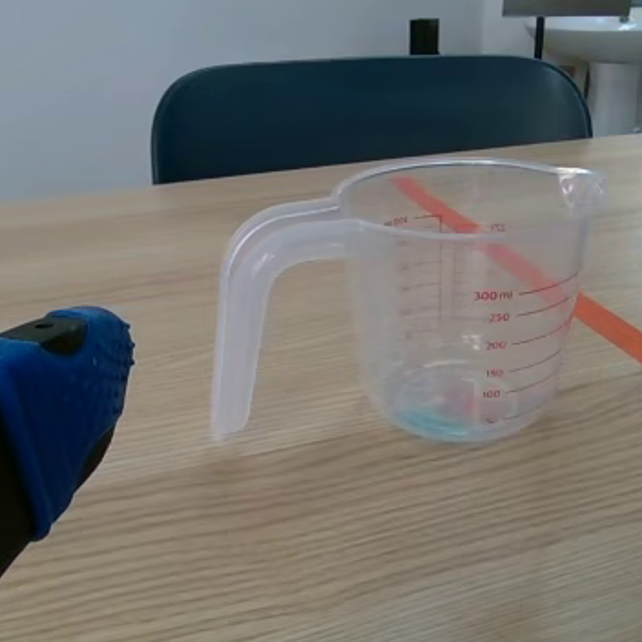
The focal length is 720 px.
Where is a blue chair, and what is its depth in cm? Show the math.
Position in the image: (363, 106)
Edge pixels: (152, 129), (573, 84)
Apparent size = √((573 − 152)² + (129 − 84)²) = 423 px
Physical size ≈ 42.2 cm
Distance = focal length × physical size / apparent size = 720 × 42.2 / 423 = 71.8 cm
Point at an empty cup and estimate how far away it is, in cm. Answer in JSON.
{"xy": [464, 300], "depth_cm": 23.0}
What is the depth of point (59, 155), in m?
1.635
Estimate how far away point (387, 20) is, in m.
2.039
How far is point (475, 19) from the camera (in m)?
2.247
